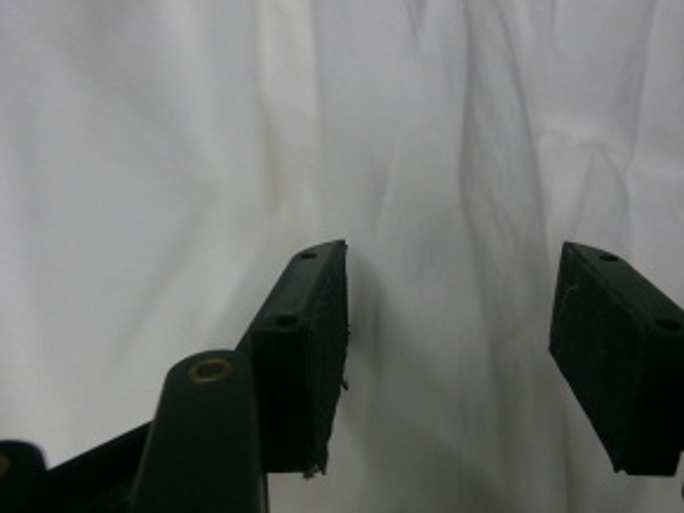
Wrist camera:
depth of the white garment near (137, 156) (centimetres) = 17.9
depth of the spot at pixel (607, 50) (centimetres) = 18.5
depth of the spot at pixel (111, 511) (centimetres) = 7.0
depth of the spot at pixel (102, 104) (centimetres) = 18.4
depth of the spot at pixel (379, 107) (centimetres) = 17.6
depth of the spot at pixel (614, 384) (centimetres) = 7.9
